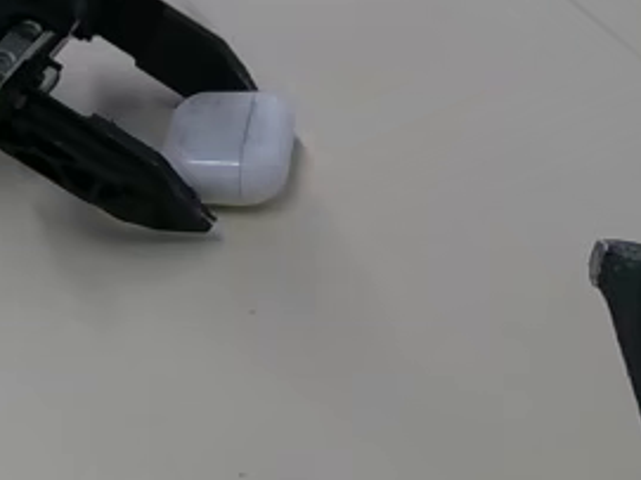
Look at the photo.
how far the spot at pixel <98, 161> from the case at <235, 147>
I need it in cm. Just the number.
4.8
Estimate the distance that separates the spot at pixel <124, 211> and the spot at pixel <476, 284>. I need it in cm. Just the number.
11.1
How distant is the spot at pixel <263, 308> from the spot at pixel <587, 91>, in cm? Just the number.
16.7
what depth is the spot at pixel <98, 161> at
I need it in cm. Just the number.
27.9
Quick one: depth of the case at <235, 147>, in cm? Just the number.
30.6
